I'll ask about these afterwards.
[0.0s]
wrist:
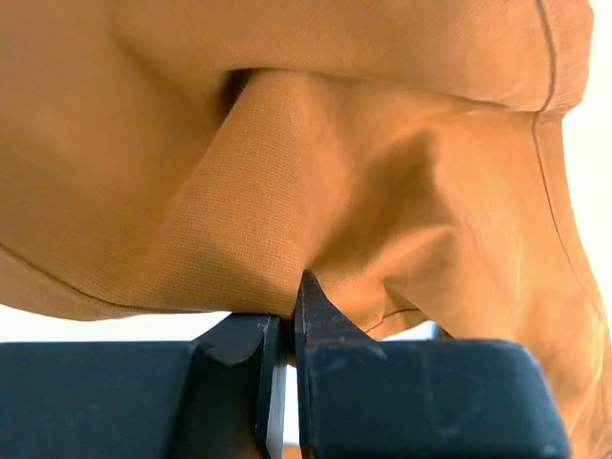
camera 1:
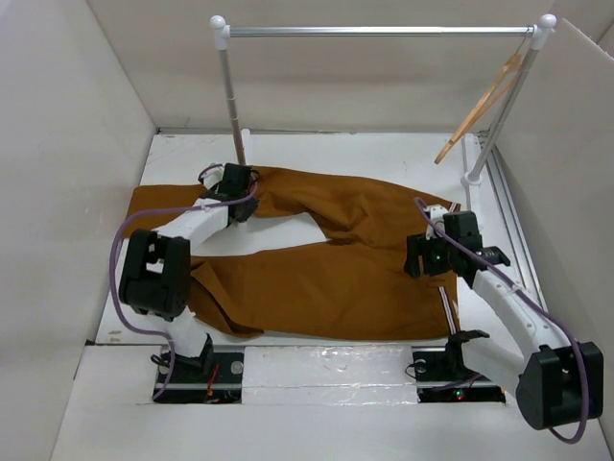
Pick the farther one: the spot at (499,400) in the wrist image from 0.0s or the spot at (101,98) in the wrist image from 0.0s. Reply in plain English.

Looks like the spot at (101,98) in the wrist image from 0.0s.

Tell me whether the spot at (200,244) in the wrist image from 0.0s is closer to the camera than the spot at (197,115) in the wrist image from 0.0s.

yes

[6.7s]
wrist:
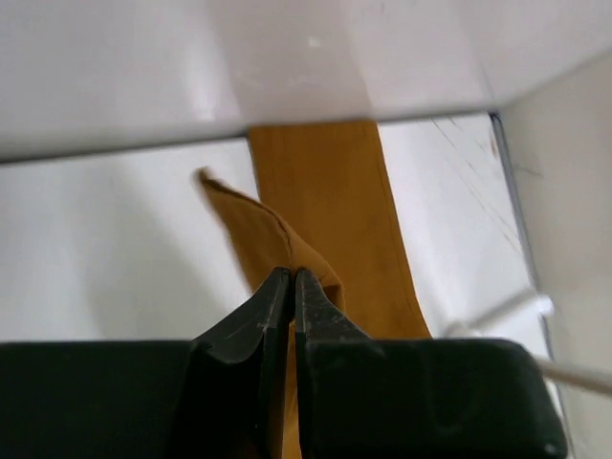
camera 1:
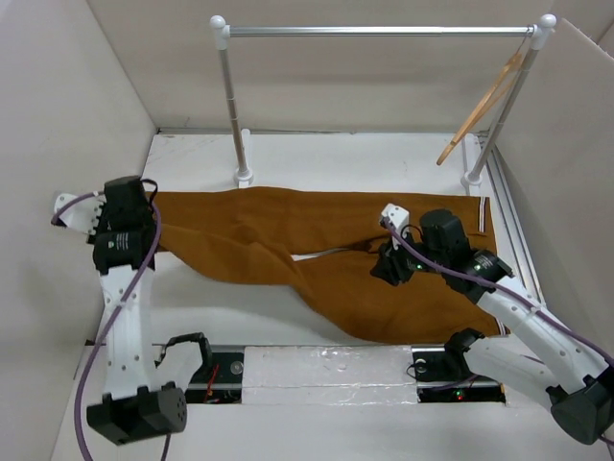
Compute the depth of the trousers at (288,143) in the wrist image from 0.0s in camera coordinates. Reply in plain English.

That's 13.3 centimeters.

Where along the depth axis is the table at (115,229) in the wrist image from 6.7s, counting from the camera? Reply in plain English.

Roughly 35.0 centimeters from the viewpoint.

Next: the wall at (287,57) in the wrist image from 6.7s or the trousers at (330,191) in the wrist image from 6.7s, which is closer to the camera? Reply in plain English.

The wall sits closer.

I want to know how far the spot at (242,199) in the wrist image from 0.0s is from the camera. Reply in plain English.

Roughly 12.1 centimeters from the viewpoint.

